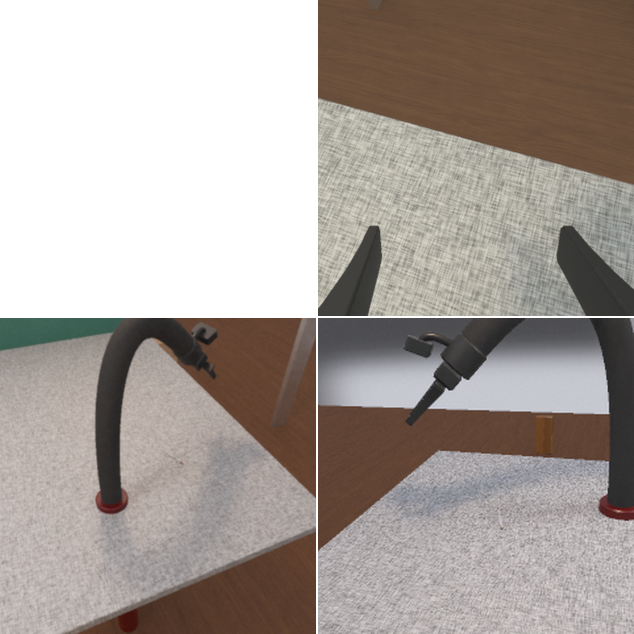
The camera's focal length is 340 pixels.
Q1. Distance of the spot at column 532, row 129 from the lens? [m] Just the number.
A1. 1.41

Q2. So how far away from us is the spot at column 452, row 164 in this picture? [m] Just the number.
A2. 0.37

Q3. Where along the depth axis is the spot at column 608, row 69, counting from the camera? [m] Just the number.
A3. 1.57

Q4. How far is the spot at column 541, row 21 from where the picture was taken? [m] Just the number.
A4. 1.67

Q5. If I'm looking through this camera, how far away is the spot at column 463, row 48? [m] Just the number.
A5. 1.58

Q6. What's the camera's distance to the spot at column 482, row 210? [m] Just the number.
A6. 0.35

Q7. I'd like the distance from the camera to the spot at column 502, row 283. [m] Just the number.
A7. 0.32

